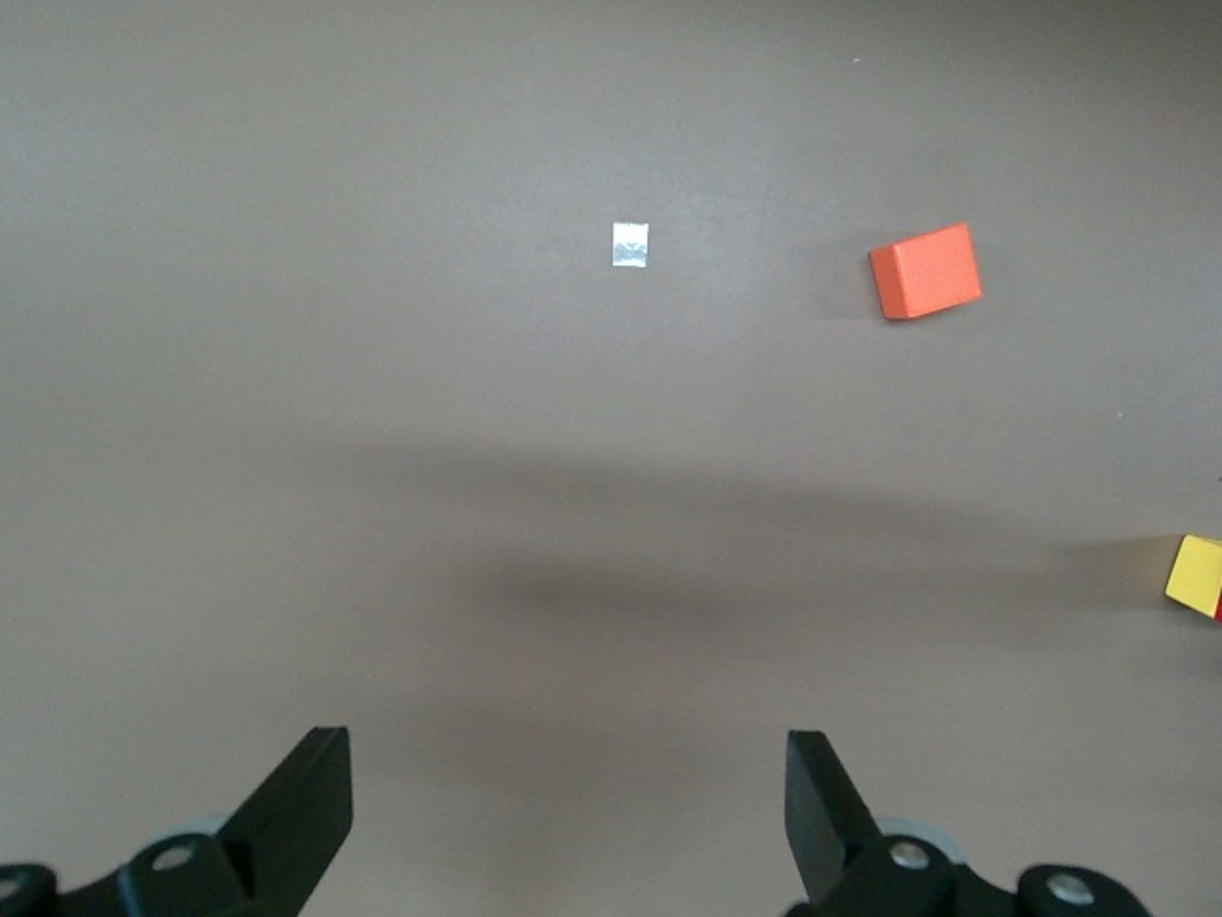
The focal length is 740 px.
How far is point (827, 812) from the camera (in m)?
0.119
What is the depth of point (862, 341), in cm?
53.0
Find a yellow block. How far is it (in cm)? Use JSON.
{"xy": [1194, 583], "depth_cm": 53.5}
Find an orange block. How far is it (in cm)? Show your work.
Position in the image: (927, 272)
Opposite edges: (916, 237), (937, 310)
Size in pixels = √((937 − 916)² + (310 − 237)²) = 76 px
Physical size ≈ 4.8 cm
Distance = focal length × physical size ÷ size in pixels = 740 × 4.8 ÷ 76 = 46.7 cm
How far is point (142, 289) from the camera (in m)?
0.529
